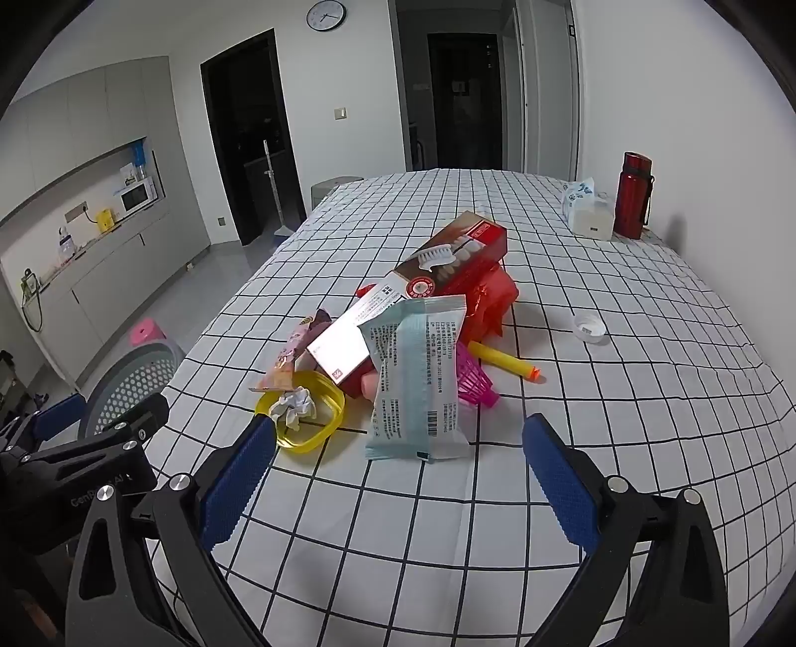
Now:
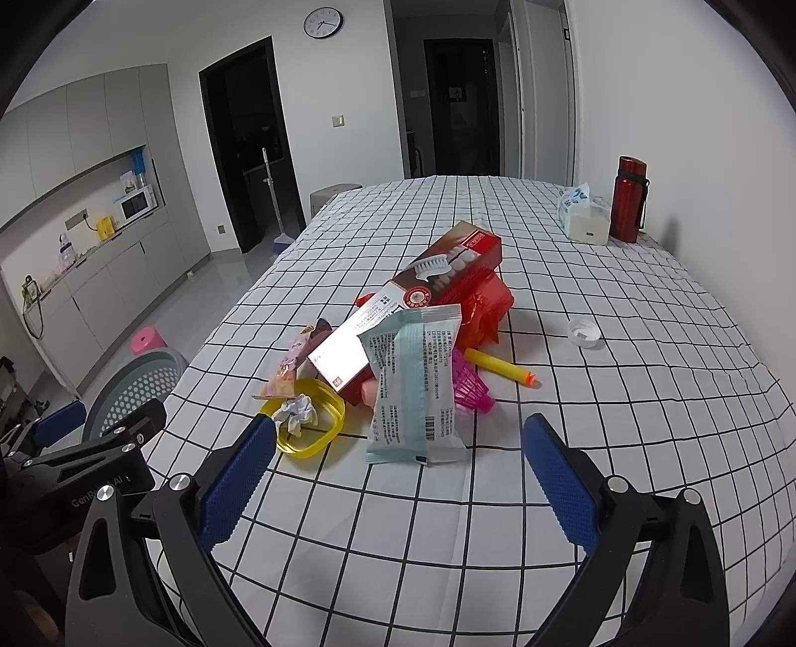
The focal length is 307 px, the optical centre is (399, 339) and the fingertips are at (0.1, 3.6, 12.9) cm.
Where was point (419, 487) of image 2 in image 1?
[420, 485]
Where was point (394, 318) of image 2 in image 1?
[396, 308]
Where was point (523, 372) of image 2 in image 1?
[527, 366]
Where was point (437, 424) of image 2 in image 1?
[440, 419]
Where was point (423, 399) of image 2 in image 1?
[425, 392]
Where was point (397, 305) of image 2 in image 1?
[400, 295]
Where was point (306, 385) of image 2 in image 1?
[304, 377]
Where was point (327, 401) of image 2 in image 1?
[326, 394]
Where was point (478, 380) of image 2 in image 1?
[482, 374]
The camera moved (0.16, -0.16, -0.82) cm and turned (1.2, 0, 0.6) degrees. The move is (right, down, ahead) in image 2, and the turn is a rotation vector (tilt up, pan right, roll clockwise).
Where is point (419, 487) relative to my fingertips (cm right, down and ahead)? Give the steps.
Same point in image 1: (420, 485)
Lens distortion: small
With the camera's turn undone = (420, 485) rotated by (-1.2, 0, -0.6) degrees = (422, 493)
Disparity in y = 493 - 487 = 6 px, too small to triangulate
Depth ≈ 20.1 cm
Right of the camera ≈ 1.4 cm
Down from the camera ≈ 10.6 cm
From the fingertips = (right, down, depth) - fingertips = (1.4, 10.6, 20.1) - (0.1, 3.6, 12.9) = (1.3, 7.0, 7.2) cm
Would closing now pinch that exact spot? no
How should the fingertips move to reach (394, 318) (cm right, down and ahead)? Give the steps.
Same point in image 1: (396, 308)
Lens distortion: small
With the camera's turn undone = (396, 308) rotated by (-1.2, 0, -0.6) degrees = (396, 315)
Disparity in y = 315 - 318 = -3 px, too small to triangulate
Depth ≈ 21.2 cm
Right of the camera = (x - centre x) × depth / focal length = (394 - 399) × 21.2 / 307 = -0.3 cm
Down from the camera = (y - centre y) × depth / focal length = (318 - 339) × 21.2 / 307 = -1.5 cm
From the fingertips = (right, down, depth) - fingertips = (-0.3, -1.5, 21.2) - (0.1, 3.6, 12.9) = (-0.4, -5.1, 8.3) cm
Would closing now pinch that exact spot? no
